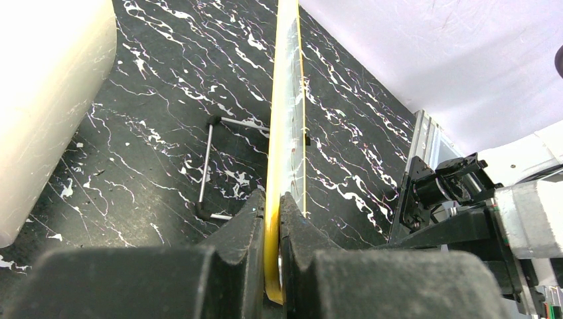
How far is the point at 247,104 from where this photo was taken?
0.476m

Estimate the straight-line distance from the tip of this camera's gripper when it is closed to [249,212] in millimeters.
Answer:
43

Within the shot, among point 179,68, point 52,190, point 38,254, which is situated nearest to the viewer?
point 38,254

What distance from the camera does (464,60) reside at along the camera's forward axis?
0.659 meters

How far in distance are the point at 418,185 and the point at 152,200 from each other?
1.660 feet

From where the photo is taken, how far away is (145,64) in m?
0.409

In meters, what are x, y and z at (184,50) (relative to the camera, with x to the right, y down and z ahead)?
(-0.146, -0.179, 0.456)

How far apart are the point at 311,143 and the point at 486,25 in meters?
0.468

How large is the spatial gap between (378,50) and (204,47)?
1.519 feet

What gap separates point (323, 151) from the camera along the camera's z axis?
1.706ft

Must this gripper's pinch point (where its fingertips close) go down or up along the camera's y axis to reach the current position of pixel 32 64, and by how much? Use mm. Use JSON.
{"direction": "up", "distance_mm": 70}

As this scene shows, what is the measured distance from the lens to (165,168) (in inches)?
14.15

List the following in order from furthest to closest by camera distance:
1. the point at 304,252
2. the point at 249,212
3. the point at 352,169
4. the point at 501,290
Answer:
the point at 352,169
the point at 501,290
the point at 249,212
the point at 304,252

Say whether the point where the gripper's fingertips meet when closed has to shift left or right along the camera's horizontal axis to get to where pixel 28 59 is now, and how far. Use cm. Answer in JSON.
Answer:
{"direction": "left", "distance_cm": 12.7}

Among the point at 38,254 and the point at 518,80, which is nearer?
the point at 38,254

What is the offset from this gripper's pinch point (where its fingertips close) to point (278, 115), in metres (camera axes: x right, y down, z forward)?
(0.004, -0.042, 0.000)

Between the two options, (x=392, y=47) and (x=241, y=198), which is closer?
(x=241, y=198)

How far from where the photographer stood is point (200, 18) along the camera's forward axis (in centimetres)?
50.4

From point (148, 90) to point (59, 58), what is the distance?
234mm

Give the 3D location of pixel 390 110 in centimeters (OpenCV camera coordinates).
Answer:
(28.3, -12.8, 70.7)

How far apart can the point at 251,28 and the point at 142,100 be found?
291 mm

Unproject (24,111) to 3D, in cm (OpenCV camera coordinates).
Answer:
(-13.6, -2.8, 15.3)

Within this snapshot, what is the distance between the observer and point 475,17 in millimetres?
597

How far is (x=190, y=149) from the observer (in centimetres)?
38.7

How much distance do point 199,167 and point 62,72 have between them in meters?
0.220

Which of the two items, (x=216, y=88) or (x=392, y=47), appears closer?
(x=216, y=88)

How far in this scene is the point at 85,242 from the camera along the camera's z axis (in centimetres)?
28.6
